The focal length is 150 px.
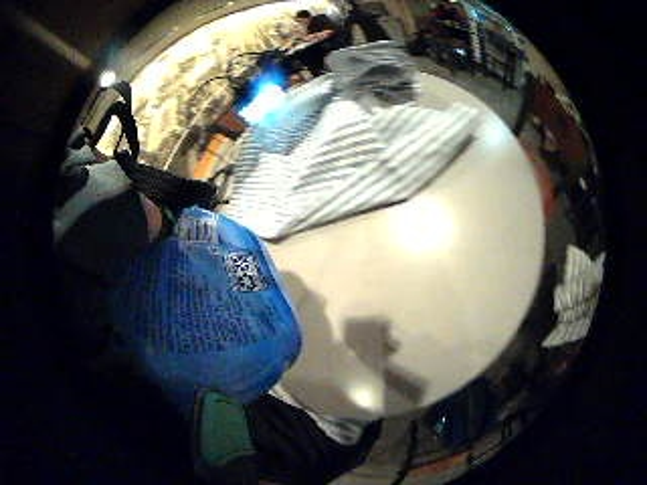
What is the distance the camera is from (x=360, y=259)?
165 mm

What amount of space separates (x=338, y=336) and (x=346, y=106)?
11.01 inches

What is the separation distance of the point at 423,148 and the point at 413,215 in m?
0.07

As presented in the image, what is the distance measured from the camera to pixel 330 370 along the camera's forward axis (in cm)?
14.7

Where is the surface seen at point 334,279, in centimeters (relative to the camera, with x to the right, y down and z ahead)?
(0.7, 5.4, 17.2)

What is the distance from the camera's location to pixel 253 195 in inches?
9.26

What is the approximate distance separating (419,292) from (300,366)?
0.596ft

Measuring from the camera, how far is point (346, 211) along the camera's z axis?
0.17 m

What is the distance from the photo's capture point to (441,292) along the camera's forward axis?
12.3 centimetres

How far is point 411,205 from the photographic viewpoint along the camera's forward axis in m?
0.15

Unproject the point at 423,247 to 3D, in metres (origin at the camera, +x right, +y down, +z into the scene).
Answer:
(0.097, 0.014, 0.140)

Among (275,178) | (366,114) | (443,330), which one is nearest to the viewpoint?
(443,330)

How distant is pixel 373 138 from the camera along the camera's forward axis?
0.15m

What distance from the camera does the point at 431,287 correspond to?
12.8 cm

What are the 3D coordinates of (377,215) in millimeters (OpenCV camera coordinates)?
(55, -21, 167)

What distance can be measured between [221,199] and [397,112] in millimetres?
355

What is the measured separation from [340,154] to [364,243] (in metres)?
0.11

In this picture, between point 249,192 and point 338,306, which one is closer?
point 338,306

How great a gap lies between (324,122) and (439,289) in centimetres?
24.2

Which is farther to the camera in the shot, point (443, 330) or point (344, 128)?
point (344, 128)

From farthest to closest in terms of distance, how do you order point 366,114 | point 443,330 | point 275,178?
point 275,178
point 366,114
point 443,330

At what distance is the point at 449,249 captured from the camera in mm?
128

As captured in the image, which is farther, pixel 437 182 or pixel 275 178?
pixel 275 178
